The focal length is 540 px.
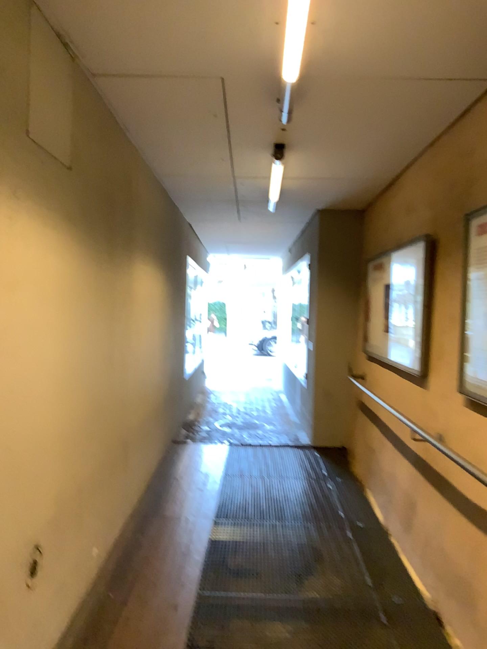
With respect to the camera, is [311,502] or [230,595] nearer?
[230,595]

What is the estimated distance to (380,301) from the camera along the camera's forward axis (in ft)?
15.1

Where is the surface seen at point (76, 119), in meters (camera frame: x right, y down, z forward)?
(-0.76, -0.92, 2.46)

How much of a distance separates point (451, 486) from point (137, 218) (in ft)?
8.71

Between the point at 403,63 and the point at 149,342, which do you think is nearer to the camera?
the point at 403,63

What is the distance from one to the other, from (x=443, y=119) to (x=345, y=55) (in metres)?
1.04

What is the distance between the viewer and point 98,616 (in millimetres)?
2623

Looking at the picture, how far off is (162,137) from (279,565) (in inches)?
106

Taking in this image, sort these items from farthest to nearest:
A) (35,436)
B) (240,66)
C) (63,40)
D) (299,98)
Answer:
1. (299,98)
2. (240,66)
3. (63,40)
4. (35,436)

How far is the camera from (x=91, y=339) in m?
2.78

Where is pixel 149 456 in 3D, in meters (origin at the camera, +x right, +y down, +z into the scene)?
(-0.80, 1.13, 4.58)

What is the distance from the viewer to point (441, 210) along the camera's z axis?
321cm

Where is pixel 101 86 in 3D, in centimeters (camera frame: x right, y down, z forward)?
(-71, -117, 267)

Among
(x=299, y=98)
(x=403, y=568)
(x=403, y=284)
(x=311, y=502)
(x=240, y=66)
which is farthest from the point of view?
(x=311, y=502)

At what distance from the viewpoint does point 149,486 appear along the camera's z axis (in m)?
4.44

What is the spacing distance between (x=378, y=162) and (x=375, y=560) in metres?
2.65

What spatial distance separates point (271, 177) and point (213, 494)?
2.56 metres

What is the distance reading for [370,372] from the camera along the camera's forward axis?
4.86 meters

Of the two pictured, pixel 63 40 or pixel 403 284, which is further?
pixel 403 284

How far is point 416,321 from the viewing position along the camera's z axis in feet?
11.6

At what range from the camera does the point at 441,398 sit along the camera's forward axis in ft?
9.98

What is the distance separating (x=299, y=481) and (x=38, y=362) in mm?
3167

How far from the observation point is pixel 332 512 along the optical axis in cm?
405
